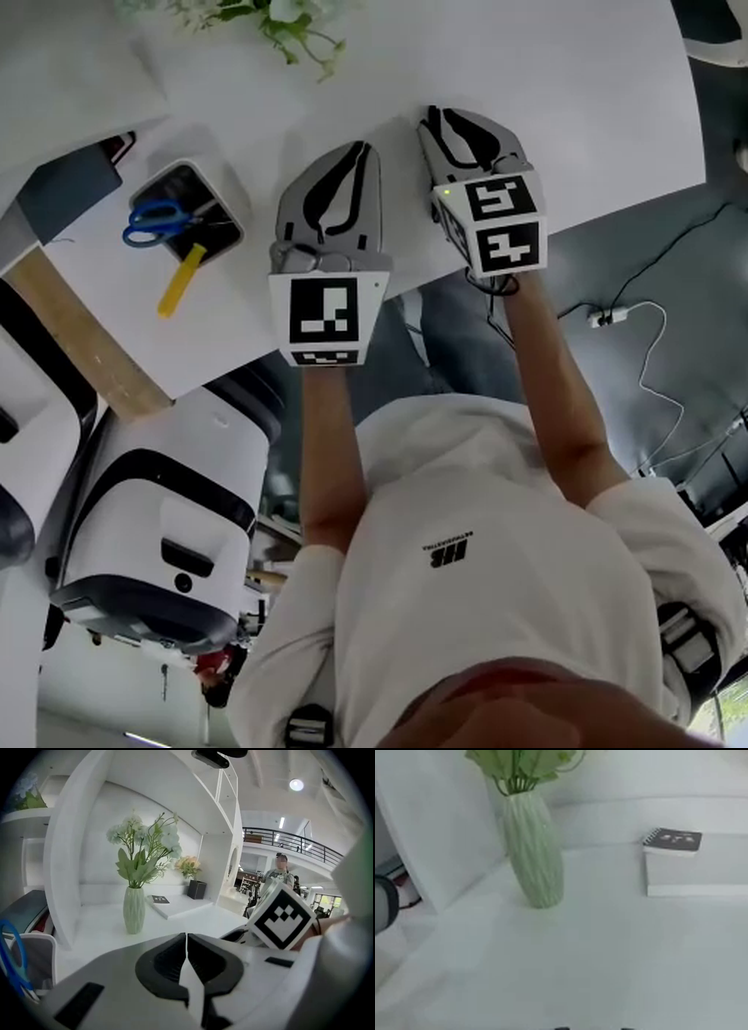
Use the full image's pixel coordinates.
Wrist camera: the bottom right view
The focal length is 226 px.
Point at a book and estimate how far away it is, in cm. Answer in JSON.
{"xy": [675, 839], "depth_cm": 33.7}
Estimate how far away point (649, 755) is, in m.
0.331
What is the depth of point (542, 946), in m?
0.209
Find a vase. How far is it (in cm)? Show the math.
Pixel: (534, 849)
Edge pixels: (507, 853), (558, 841)
Size in pixels = sqrt((558 - 507)^2 + (853 - 841)^2) = 52 px
True size ≈ 5.3 cm
Depth = focal length * true size / size in pixels = 226 * 5.3 / 52 = 23.0 cm
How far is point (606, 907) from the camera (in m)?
0.246
